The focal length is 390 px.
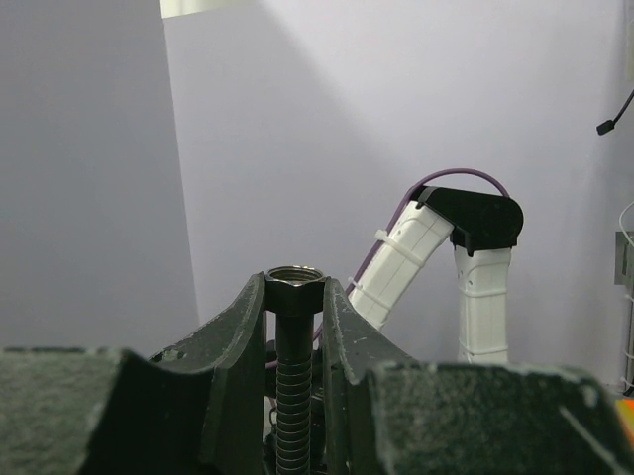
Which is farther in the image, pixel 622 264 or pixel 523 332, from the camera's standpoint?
pixel 523 332

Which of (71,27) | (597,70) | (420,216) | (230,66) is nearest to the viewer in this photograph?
(420,216)

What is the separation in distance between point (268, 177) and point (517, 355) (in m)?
0.69

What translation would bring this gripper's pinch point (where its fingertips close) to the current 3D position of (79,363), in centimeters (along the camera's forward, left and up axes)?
(-11.6, 1.5, 0.7)

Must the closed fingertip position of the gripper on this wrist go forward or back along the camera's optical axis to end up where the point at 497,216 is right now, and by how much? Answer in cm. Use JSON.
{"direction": "forward", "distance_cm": 31.8}

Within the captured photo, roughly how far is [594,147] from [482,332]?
474mm

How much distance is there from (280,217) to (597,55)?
2.328 ft

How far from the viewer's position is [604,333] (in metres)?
0.76

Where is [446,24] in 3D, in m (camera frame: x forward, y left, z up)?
(0.768, -0.261, 0.432)

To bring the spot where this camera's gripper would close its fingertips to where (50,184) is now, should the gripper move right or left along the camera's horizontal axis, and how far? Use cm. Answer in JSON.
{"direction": "left", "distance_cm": 49.3}

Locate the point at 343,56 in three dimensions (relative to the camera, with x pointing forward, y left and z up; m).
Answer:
(0.843, -0.060, 0.401)

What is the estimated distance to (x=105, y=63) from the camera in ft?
2.69

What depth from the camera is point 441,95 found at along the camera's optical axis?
2.597ft

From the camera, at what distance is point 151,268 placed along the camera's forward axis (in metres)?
0.96

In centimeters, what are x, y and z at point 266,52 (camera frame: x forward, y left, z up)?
(90.0, 11.4, 43.7)

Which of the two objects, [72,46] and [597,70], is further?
[72,46]

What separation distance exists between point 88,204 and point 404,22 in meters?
0.75

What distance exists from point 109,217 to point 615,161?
3.350ft

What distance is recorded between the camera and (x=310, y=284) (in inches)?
5.34

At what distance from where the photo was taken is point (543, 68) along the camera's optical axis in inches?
28.62

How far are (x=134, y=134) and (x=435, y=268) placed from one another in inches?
29.56

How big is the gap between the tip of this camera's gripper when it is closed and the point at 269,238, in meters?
0.84

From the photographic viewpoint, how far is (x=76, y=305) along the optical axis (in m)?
0.78

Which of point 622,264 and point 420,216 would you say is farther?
point 622,264

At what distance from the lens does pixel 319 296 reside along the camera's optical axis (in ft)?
0.42

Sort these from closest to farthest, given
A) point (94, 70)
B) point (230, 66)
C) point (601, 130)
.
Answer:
point (601, 130) < point (94, 70) < point (230, 66)

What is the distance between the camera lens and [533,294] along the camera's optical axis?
0.79 metres
